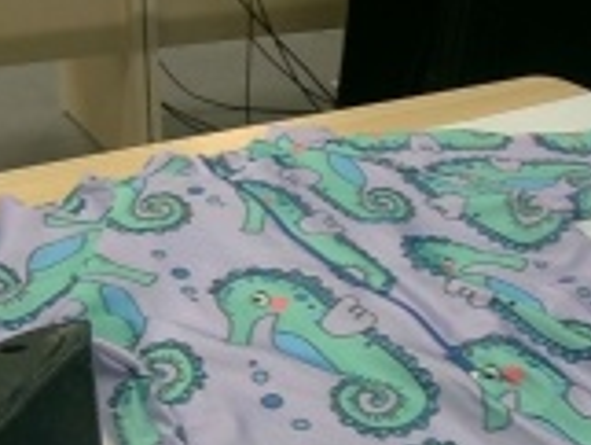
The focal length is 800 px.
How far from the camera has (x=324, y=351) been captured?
33.0cm

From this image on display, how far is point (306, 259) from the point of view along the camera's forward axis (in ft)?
1.266

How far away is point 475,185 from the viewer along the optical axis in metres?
0.462

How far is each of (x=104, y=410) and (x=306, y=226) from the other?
15.9cm

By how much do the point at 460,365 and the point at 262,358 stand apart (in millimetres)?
81

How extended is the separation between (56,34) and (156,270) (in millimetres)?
1468

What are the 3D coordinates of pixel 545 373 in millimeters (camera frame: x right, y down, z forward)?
(102, 61, 314)

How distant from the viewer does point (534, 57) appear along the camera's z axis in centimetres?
141.5

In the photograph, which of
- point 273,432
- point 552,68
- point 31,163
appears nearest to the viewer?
point 273,432

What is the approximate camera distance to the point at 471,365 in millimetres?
321

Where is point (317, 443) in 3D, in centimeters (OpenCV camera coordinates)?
(0.8, 8.0, 28.3)

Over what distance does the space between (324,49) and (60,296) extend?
1770 millimetres

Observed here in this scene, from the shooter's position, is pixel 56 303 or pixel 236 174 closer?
pixel 56 303

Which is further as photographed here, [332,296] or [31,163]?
[31,163]

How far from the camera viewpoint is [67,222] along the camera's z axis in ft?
1.333

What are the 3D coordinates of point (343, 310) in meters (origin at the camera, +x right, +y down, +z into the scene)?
(0.021, 0.039, 0.350)

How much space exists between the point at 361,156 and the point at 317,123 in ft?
0.464

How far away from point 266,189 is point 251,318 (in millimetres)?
110

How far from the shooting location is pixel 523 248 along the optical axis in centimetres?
40.6

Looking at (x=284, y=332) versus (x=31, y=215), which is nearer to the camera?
(x=284, y=332)

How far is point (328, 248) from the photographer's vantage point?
39.5 centimetres

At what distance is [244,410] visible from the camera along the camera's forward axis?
0.974 feet

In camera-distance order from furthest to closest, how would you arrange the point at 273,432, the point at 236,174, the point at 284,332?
the point at 236,174 → the point at 284,332 → the point at 273,432
